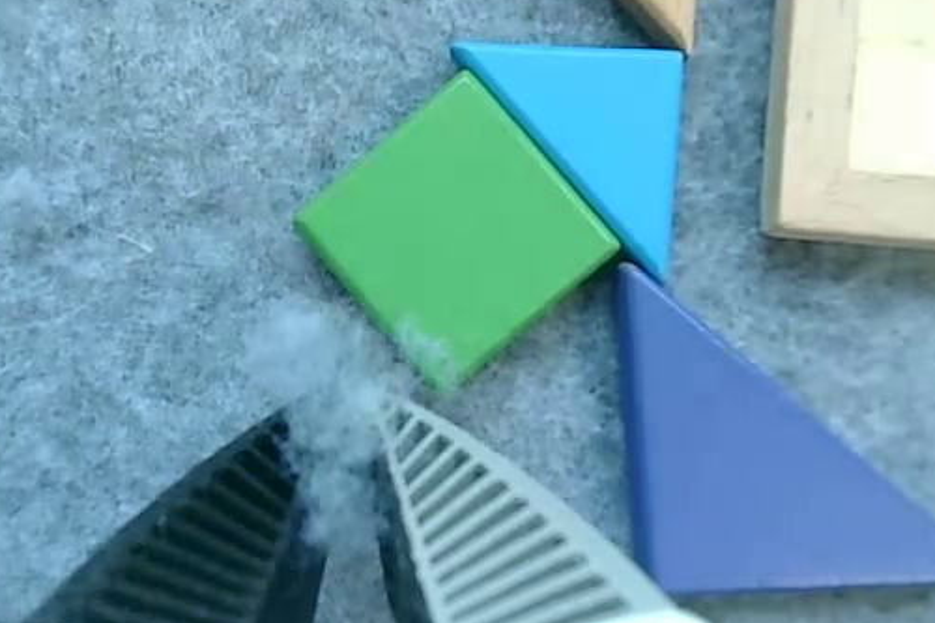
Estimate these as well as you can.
Once the image is turned upside down by a half-turn rotation, is the dark blue triangle @ (750,498) on the left or right of the light blue triangle @ (601,109)?
=> left
From the camera's view, the space between the light blue triangle @ (601,109) and the dark blue triangle @ (750,498) lies on which side of the light blue triangle @ (601,109), left or right?
=> right
If paint floods the photo upward from the bottom, does the light blue triangle @ (601,109) stay clear of it longer than the green square @ (455,231)?
=> yes
